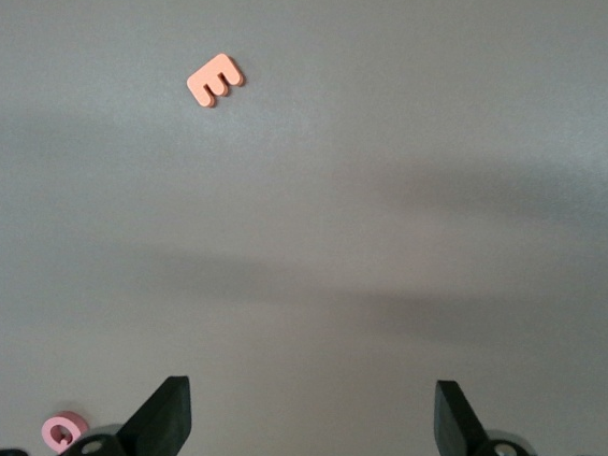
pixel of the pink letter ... column 64, row 431
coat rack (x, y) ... no coat rack in view
